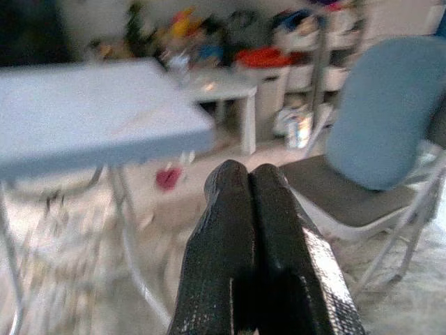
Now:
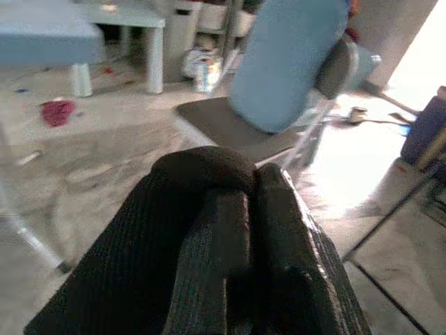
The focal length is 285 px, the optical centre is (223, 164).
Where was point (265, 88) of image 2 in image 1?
[366, 144]
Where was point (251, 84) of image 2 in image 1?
[349, 141]
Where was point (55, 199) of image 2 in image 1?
[167, 258]
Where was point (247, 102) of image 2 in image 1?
[347, 160]
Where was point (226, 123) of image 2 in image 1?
[325, 183]
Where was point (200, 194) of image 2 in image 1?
moved
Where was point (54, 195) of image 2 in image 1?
[166, 254]
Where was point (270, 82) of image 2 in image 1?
[371, 137]
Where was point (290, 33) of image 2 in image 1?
[388, 86]
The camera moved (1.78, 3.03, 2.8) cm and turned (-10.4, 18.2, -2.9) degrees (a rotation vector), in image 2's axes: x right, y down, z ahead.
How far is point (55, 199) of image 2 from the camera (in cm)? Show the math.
In image 1: (167, 258)
Lens distortion: small
Without the rotation = (167, 258) rotated by (10.4, -18.2, 2.9) degrees = (64, 205)
Disparity in x = 64 - 55 = 9 px, too small to triangulate
Depth ≈ 104.7 cm
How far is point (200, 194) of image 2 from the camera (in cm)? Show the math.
In image 1: it moved, so can't triangulate
Depth ≈ 7.8 cm
